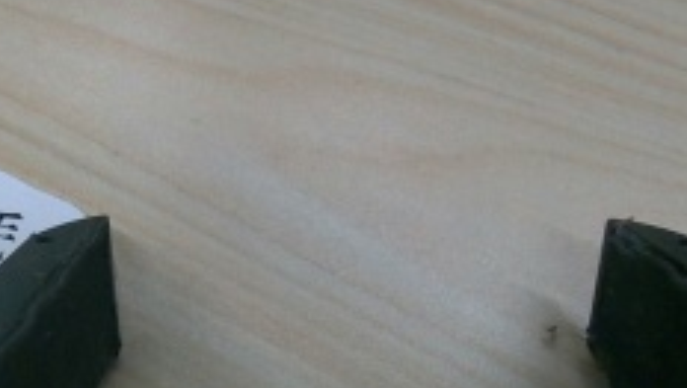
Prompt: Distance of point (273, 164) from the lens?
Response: ~12.0 cm

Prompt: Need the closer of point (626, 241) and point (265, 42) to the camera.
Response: point (626, 241)

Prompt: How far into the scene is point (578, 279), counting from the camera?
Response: ~11.1 cm

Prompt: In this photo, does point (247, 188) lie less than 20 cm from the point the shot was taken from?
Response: yes

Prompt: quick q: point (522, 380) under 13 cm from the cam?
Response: yes

